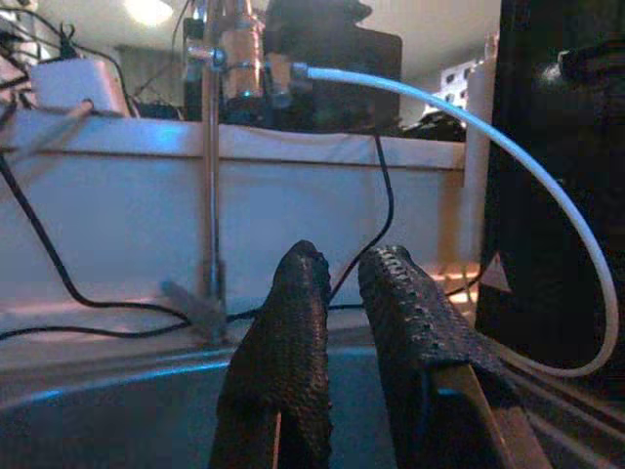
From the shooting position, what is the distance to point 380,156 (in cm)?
45.9

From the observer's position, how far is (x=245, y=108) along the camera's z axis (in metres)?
0.238

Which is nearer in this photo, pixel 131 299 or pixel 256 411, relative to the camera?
pixel 256 411

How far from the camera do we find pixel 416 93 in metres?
0.252

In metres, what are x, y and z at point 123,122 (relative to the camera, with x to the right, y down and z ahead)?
(-0.179, -0.107, 0.369)

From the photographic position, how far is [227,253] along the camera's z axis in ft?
1.473

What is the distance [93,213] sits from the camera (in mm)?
383

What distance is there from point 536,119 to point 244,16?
0.948 ft

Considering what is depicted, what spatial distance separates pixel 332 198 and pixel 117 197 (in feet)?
0.770

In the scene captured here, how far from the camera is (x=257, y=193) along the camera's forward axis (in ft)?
1.461

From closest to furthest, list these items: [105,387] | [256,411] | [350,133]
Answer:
[256,411]
[105,387]
[350,133]

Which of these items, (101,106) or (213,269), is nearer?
(101,106)

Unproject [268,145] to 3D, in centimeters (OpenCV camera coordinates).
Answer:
(-5.0, -9.9, 42.6)

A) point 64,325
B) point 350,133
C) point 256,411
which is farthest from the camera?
point 350,133

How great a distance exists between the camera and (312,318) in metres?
0.073

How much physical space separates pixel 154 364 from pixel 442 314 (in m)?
0.363

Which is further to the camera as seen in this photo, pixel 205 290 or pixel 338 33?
pixel 338 33

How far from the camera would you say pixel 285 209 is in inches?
18.21

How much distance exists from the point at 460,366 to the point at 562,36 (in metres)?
0.398

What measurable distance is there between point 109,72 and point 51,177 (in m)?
0.111

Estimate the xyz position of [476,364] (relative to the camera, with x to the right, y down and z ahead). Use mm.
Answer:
(25, 20, 61)

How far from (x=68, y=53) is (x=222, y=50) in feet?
0.666

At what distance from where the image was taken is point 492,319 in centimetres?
43.2
